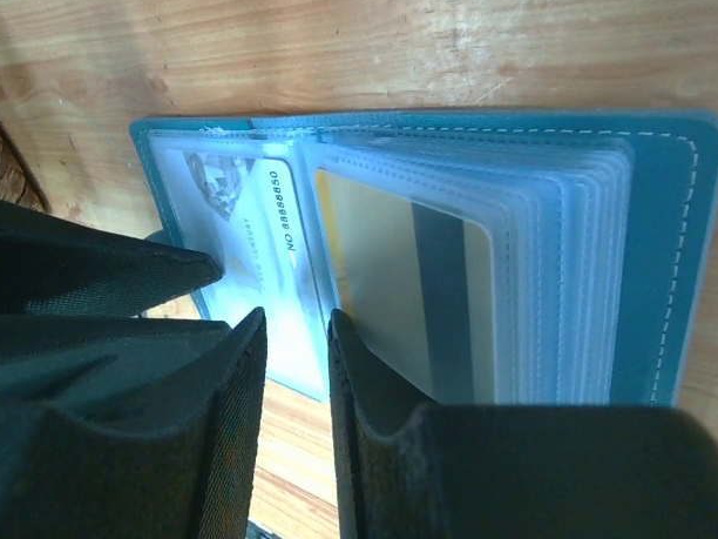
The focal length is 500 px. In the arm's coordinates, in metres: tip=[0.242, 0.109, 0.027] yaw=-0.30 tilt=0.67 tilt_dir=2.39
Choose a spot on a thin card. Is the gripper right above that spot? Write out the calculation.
Thin card: pixel (410, 254)
Spot straight below the gripper: (312, 307)
Error right in the picture ≈ 0.032 m
Error up in the picture ≈ 0.036 m
Picture right, in the arm's axes = (cos(yaw), sin(yaw)) = (cos(-0.30), sin(-0.30)) = (0.955, -0.296)
Picture up, in the arm's axes = (-sin(yaw), cos(yaw)) = (0.296, 0.955)
Move = error right × picture right + error up × picture up = 0.032 × (0.955, -0.296) + 0.036 × (0.296, 0.955) = (0.041, 0.025) m
New position = tip + move = (0.242, 0.109) + (0.041, 0.025) = (0.283, 0.134) m
Distance to move = √(0.041² + 0.025²) = 0.048 m
Lined up (within 0.02 m)? 0.048 ≥ 0.02, so no
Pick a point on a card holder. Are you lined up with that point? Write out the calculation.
Card holder: pixel (589, 186)
Spot straight below the gripper: (312, 307)
Error right in the picture ≈ 0.063 m
Error up in the picture ≈ 0.060 m
Picture right, in the arm's axes = (cos(yaw), sin(yaw)) = (cos(-0.30), sin(-0.30)) = (0.955, -0.296)
Picture up, in the arm's axes = (-sin(yaw), cos(yaw)) = (0.296, 0.955)
Move = error right × picture right + error up × picture up = 0.063 × (0.955, -0.296) + 0.060 × (0.296, 0.955) = (0.078, 0.039) m
New position = tip + move = (0.242, 0.109) + (0.078, 0.039) = (0.320, 0.148) m
Distance to move = √(0.078² + 0.039²) = 0.087 m
Lined up (within 0.02 m)? 0.087 ≥ 0.02, so no
